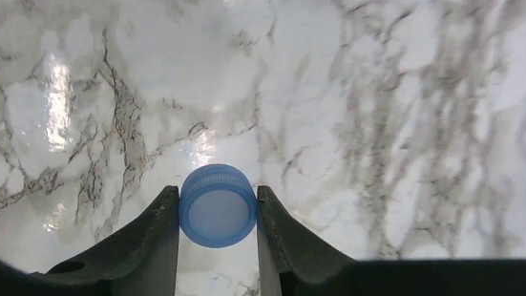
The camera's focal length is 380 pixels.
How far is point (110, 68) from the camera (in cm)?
22.0
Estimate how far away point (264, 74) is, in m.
0.237
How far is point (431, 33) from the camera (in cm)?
24.8
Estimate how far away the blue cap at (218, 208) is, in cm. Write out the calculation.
Physical span ~ 3.2 cm
Edge pixels: (218, 164), (218, 247)
Apparent span = 247 - 164 = 83 px
Depth = focal length * physical span / apparent span = 380 * 3.2 / 83 = 14.7 cm
